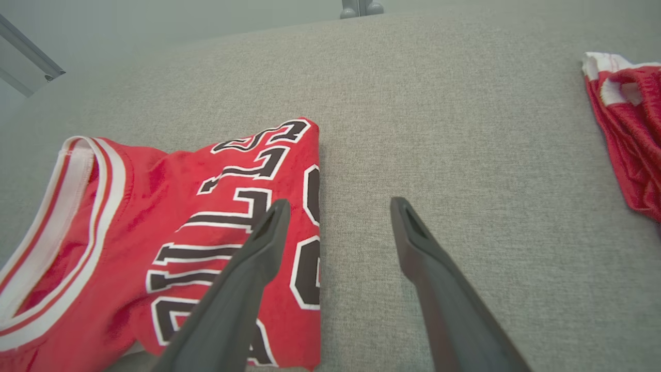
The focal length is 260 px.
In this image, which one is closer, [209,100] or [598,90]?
[598,90]

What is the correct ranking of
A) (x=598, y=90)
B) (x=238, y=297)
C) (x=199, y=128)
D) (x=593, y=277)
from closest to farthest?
(x=238, y=297)
(x=593, y=277)
(x=598, y=90)
(x=199, y=128)

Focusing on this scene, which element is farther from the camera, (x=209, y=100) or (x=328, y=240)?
(x=209, y=100)

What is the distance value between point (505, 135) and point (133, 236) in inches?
10.61

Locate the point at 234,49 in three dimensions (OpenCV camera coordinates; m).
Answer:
(-0.125, -0.177, 0.329)

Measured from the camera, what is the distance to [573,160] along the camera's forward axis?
0.537ft

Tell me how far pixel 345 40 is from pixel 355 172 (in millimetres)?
183

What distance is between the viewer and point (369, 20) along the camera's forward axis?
11.91 inches

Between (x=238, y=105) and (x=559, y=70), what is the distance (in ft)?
0.968

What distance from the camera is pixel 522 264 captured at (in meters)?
0.141

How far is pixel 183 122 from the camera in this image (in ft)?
0.854

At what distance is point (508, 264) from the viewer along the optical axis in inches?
5.59

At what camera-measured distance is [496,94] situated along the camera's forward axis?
202mm

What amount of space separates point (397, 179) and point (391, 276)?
66 mm

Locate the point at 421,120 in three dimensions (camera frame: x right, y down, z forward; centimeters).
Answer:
(7.3, -5.1, 20.1)

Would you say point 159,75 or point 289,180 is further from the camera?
point 159,75

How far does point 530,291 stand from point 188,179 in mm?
227

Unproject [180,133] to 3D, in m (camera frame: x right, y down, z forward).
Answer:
(-0.150, -0.051, 0.252)

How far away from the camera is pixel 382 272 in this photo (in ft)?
0.497

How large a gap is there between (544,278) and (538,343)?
0.111 feet

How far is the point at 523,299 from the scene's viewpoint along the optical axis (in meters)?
0.133

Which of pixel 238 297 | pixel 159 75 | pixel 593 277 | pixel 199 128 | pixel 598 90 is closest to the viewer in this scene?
pixel 238 297

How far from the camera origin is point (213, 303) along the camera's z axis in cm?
6.3
